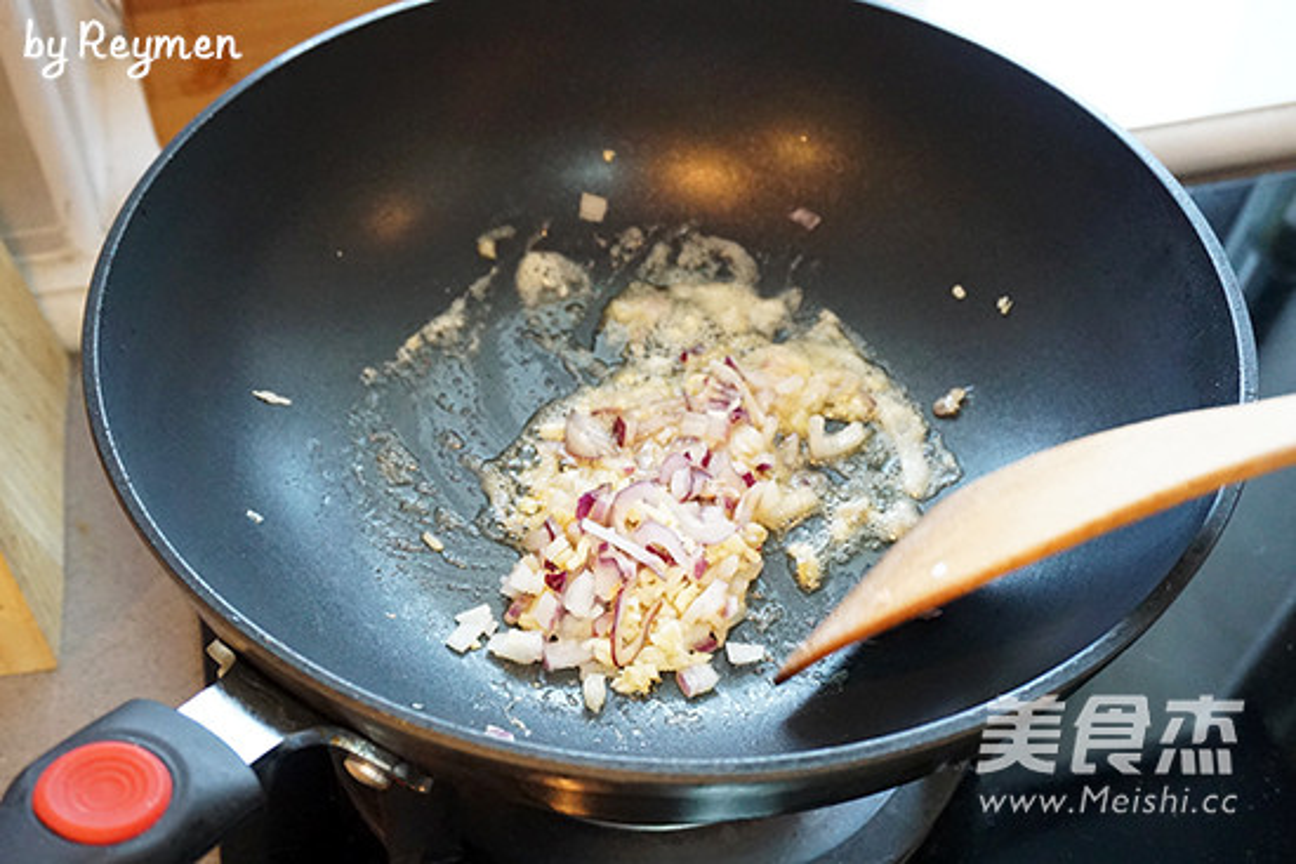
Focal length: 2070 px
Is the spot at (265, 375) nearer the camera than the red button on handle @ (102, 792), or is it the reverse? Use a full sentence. Between the spot at (265, 375) and the red button on handle @ (102, 792), the one that comes first in depth is the red button on handle @ (102, 792).
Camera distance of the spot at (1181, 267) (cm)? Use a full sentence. The estimated depth of the spot at (1181, 267) from the camera is 66.2cm.
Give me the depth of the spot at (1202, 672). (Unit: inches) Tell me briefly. The depth of the spot at (1202, 672) is 26.8in.
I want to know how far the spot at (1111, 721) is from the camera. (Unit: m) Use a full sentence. The camera sees the spot at (1111, 721) at a depth of 0.668m.
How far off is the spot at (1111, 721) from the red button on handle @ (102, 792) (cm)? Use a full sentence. Between the red button on handle @ (102, 792) and the spot at (1111, 721), the distance is 32.4cm.
